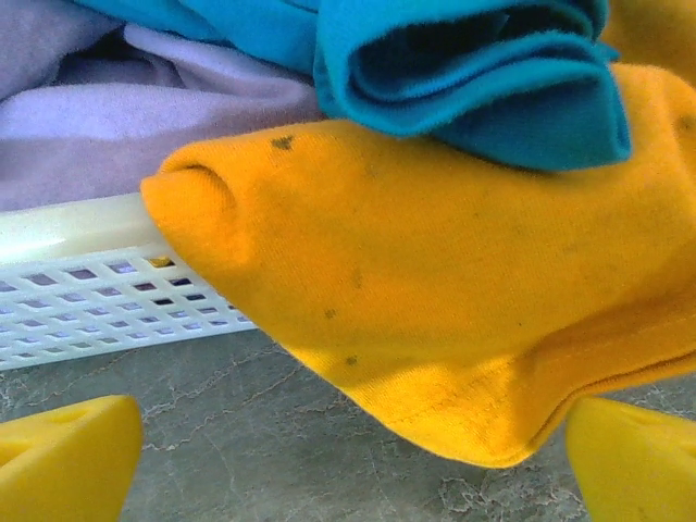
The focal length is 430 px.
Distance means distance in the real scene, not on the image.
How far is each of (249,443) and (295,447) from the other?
1.7 cm

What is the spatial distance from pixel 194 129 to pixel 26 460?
7.9cm

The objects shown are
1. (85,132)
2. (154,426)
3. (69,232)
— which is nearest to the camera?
(69,232)

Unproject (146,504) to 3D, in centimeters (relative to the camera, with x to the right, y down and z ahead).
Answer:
(-7.1, 8.5, 14.5)

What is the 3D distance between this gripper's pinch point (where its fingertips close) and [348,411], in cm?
7.4

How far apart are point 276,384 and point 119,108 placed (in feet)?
0.372

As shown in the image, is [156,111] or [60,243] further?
[156,111]

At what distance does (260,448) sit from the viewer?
0.155m

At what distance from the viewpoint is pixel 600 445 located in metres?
0.081

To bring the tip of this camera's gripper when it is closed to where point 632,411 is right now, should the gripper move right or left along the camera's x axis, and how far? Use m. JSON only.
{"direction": "right", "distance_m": 0.054}

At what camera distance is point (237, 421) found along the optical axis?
6.39 inches

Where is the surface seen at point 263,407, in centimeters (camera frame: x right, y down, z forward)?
(-3.5, 5.8, 16.5)

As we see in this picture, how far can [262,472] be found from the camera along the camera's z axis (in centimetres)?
15.0

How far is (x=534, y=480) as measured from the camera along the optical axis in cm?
14.5

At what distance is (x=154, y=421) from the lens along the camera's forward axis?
0.536 ft

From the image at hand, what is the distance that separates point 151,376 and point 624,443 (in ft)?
0.547

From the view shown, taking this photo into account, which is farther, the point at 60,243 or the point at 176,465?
the point at 176,465

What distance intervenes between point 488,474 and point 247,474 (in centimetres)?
8.5

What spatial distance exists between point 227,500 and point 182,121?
0.407 feet

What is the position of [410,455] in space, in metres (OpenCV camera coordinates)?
(0.021, 0.071, 0.152)

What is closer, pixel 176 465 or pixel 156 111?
pixel 156 111

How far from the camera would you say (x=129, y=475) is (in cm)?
9.0

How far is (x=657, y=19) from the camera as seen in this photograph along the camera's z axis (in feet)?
0.445

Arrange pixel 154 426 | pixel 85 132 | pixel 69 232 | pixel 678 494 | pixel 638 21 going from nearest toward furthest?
pixel 678 494
pixel 69 232
pixel 85 132
pixel 638 21
pixel 154 426

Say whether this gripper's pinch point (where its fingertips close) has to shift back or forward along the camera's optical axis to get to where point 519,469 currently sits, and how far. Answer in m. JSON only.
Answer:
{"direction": "forward", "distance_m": 0.054}

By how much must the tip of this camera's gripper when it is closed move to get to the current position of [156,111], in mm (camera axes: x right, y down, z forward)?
(-51, -73, 15)

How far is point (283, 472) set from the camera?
15.0cm
